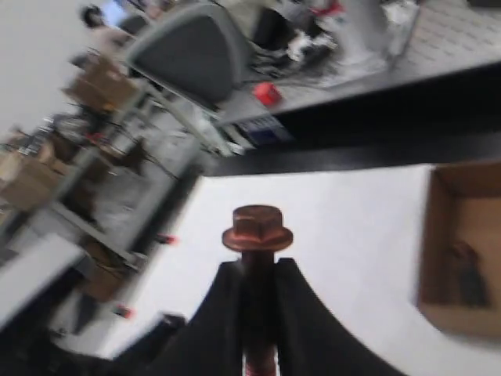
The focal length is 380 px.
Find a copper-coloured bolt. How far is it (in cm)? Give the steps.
Location: (258, 234)
Edges: (243, 345), (261, 205)
Span in pixels = √((261 - 243)² + (345 - 205)²) = 141 px
True span ≈ 3.7 cm
Distance = focal length · true span / span in pixels = 380 · 3.7 / 141 = 10.0 cm
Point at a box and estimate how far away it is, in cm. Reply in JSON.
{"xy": [463, 205], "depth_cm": 41.8}
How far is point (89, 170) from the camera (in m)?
2.554
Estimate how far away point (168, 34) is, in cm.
110.8
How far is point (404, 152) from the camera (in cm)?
53.4
